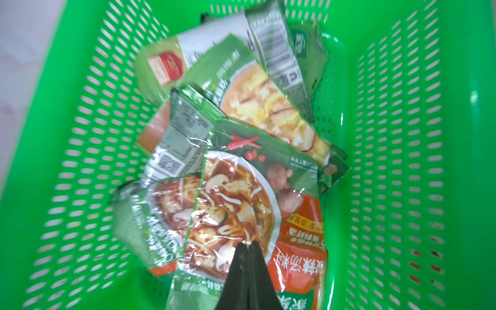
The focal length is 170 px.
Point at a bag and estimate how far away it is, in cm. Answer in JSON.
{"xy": [257, 202], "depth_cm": 12.1}
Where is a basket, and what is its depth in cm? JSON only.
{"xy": [405, 107], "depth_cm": 12.6}
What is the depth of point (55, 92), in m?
0.11
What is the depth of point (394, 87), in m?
0.14
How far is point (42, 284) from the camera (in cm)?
11.0
